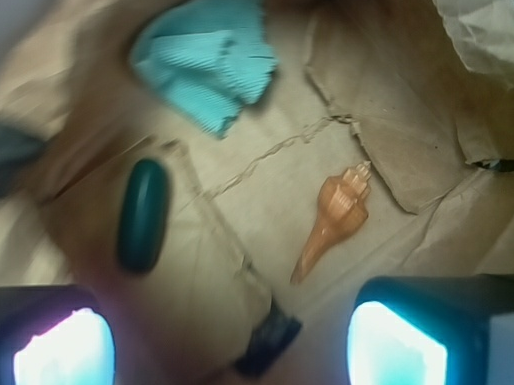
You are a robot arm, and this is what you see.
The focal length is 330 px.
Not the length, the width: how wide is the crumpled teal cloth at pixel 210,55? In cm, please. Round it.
9 cm
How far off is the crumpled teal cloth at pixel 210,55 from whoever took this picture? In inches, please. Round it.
7 in
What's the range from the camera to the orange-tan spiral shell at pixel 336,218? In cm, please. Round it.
19 cm
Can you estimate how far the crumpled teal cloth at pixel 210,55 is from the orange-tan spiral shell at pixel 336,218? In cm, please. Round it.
12 cm
